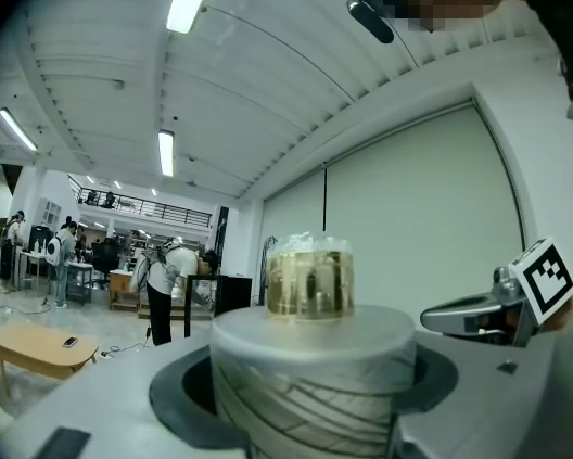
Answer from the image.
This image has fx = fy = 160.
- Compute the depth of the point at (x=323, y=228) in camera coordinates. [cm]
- I'd estimate 192.8 centimeters.
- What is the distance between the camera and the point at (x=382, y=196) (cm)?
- 134.7 centimeters.
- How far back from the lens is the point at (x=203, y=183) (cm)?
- The camera is 369.0 centimeters from the point at (x=203, y=183).
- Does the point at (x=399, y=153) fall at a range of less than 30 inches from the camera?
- no
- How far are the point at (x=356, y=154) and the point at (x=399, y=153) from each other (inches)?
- Around 20.7 inches.
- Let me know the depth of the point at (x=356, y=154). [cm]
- 168.7 centimeters or so.
